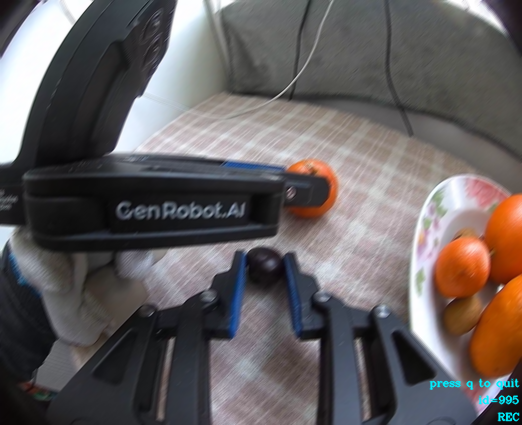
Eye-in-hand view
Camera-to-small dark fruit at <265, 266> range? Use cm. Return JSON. {"estimate_cm": 11.1}
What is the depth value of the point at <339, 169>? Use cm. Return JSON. {"estimate_cm": 17.1}
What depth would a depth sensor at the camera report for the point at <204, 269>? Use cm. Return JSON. {"estimate_cm": 13.4}
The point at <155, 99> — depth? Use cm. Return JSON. {"estimate_cm": 29.0}
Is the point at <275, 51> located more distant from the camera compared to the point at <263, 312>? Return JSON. {"estimate": true}
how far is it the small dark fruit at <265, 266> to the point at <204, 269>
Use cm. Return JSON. {"estimate_cm": 5.0}
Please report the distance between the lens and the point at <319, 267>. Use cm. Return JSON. {"estimate_cm": 12.1}
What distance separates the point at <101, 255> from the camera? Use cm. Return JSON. {"estimate_cm": 6.7}
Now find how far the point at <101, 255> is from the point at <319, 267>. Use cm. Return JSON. {"estimate_cm": 12.3}
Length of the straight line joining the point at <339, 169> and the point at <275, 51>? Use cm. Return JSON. {"estimate_cm": 24.7}
